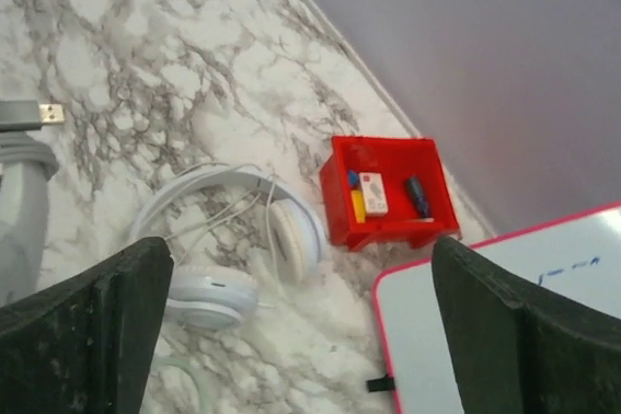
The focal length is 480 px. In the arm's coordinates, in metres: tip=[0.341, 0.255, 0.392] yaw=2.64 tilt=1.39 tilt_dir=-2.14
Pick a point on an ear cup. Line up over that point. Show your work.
Ear cup: pixel (291, 230)
Spot straight below the gripper: (192, 386)
Offset right in the picture ≈ 0.076 m
Offset up in the picture ≈ 0.143 m
Picture right, in the arm's axes = (cos(yaw), sin(yaw)) = (cos(2.64), sin(2.64)) = (-0.877, 0.481)
Picture up, in the arm's axes = (-sin(yaw), cos(yaw)) = (-0.481, -0.877)
Move = offset right × picture right + offset up × picture up = 0.076 × (-0.877, 0.481) + 0.143 × (-0.481, -0.877) = (-0.135, -0.089) m
New position = tip + move = (0.341, 0.255) + (-0.135, -0.089) = (0.206, 0.166) m
Length of the move = √((-0.135)² + (-0.089)²) = 0.162 m
Lined up before moving (within 0.02 m)? 0.162 ≥ 0.02, so no
